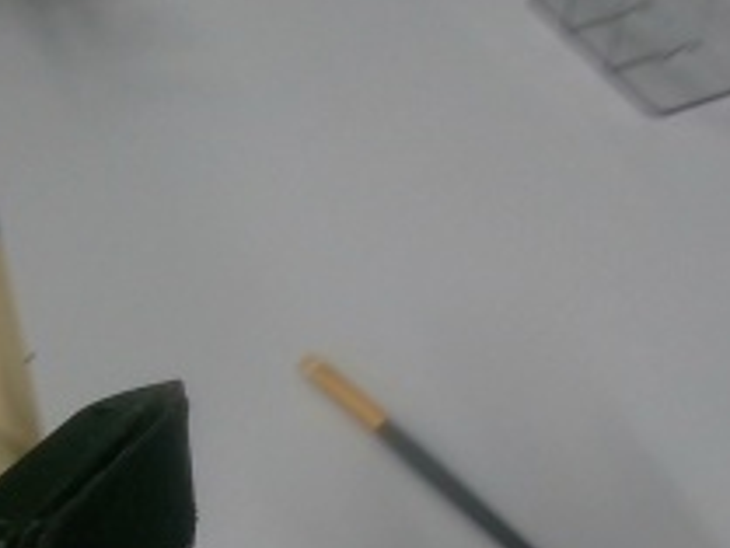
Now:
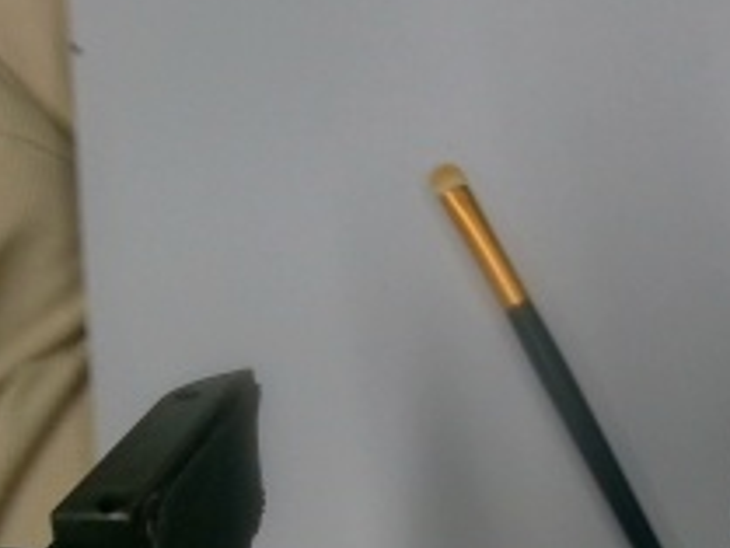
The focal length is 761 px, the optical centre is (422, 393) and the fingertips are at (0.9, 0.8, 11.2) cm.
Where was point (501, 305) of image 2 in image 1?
[366, 429]
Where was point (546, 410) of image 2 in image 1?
[423, 488]
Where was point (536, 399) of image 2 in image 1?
[411, 482]
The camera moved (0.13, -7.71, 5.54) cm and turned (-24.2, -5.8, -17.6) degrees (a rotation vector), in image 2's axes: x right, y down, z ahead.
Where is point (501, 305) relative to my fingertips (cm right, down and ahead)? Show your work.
Match in image 1: (366, 429)
Lens distortion: small
With the camera's turn undone = (366, 429) rotated by (24.2, 5.8, 17.6) degrees = (485, 91)
Shift in y = 91 − 305 = -214 px
Pixels from centre = 91 − 393 = -302 px
Depth = (focal length × move down − pixels from centre × move ahead) / shift = (761 × (-7.71) − (-302) × 5.54) / (-214) = (-5867.31 − (-1673.08)) / (-214) = -4194.23 / (-214) = 19.6 cm
Right of the camera = (x − centre x) × depth / focal length = (501 − 422) × 19.6 / 761 = 2.0 cm
Down from the camera = (y − centre y) × depth / focal length = (305 − 393) × 19.6 / 761 = -2.3 cm
From the fingertips = (right, down, depth) − fingertips = (2.0, -2.3, 19.6) − (0.9, 0.8, 11.2) = (1.1, -3.1, 8.4) cm
Is that point where the fingertips would close? no
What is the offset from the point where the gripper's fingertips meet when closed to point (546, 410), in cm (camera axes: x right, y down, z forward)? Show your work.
Match in image 1: (423, 488)
Lens distortion: small
With the camera's turn undone = (423, 488) rotated by (24.2, 5.8, 17.6) degrees = (523, 172)
Shift in y = 172 − 410 = -238 px
Pixels from centre = 172 − 393 = -221 px
Depth = (focal length × move down − pixels from centre × move ahead) / shift = (761 × (-7.71) − (-221) × 5.54) / (-238) = (-5867.31 − (-1224.34)) / (-238) = -4642.97 / (-238) = 19.5 cm
Right of the camera = (x − centre x) × depth / focal length = (546 − 422) × 19.5 / 761 = 3.2 cm
Down from the camera = (y − centre y) × depth / focal length = (410 − 393) × 19.5 / 761 = 0.4 cm
From the fingertips = (right, down, depth) − fingertips = (3.2, 0.4, 19.5) − (0.9, 0.8, 11.2) = (2.3, -0.4, 8.3) cm
Is that point where the fingertips would close? no
